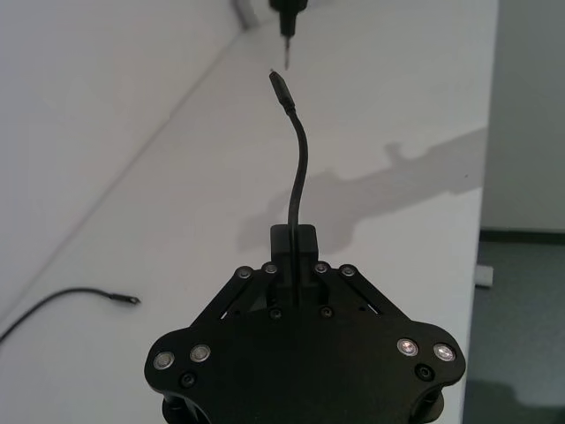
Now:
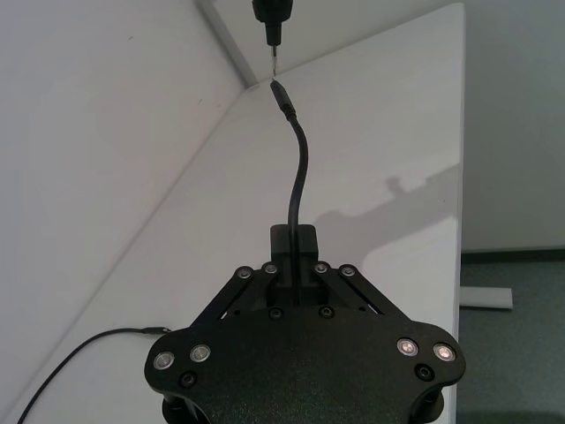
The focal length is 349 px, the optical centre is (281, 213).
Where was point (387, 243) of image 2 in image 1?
[384, 215]
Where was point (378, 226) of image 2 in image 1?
[376, 196]
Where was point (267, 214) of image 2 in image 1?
[253, 173]
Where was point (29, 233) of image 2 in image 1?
out of view
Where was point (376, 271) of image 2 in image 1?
[370, 246]
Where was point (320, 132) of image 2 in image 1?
[319, 88]
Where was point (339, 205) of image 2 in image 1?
[334, 169]
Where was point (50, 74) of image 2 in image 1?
out of view
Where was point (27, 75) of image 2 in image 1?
out of view
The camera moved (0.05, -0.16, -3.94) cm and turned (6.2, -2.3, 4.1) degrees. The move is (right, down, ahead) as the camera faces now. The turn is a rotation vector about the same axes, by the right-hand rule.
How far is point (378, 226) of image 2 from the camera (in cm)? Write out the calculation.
In image 1: (376, 196)
Lens distortion: small
With the camera's turn undone = (376, 196) rotated by (-6.2, 2.3, -4.1) degrees = (391, 226)
Shift in x = 391 - 378 = 13 px
Pixels from centre = 391 - 281 = 110 px
Depth = (focal length * move right - pixels from centre * move ahead) / shift = (349 * 0.05 - 110 * (-3.94)) / 13 = (17.45 - (-433.4)) / 13 = 450.85 / 13 = 34.7 cm
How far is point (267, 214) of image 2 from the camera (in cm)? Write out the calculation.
In image 1: (253, 173)
Lens distortion: small
With the camera's turn undone = (253, 173) rotated by (-6.2, 2.3, -4.1) degrees = (266, 213)
Shift in x = 266 - 267 = -1 px, too small to triangulate
Depth ≈ 45.2 cm
